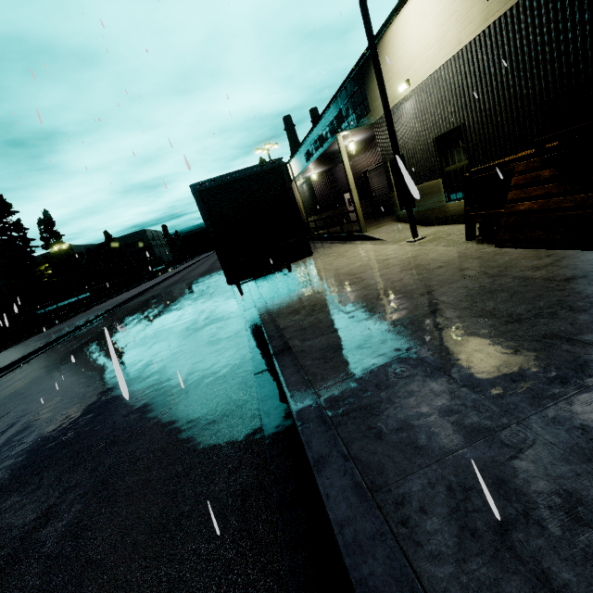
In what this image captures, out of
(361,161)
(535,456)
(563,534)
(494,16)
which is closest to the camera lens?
(563,534)

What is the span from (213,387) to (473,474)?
4.08m

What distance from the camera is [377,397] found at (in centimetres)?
306

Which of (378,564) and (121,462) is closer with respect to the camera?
(378,564)

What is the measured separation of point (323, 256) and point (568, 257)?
31.1ft

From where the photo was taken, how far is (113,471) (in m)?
3.77

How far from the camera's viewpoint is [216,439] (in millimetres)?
3703

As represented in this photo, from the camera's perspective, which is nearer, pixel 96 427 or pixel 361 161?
pixel 96 427

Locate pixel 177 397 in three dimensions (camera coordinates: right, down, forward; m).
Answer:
(-2.09, 1.77, 5.21)

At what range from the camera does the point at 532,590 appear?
4.57 ft

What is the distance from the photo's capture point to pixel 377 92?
44.3 feet

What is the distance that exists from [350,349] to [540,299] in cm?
253

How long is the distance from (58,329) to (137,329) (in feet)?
45.7

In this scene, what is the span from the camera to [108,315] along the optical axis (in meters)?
22.3

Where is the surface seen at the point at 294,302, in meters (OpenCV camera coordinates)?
(-0.06, 0.16, 7.65)

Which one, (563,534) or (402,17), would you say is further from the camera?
(402,17)

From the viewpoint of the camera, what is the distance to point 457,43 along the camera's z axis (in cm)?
907

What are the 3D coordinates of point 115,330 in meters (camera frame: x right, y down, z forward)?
(-8.90, 1.66, 14.57)

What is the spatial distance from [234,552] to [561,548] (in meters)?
2.10

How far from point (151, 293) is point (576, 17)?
3134 cm

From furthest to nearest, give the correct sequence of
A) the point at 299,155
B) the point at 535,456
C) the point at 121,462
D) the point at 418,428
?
the point at 299,155 → the point at 121,462 → the point at 418,428 → the point at 535,456

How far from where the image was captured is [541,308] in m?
3.65

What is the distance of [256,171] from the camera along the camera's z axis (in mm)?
8109
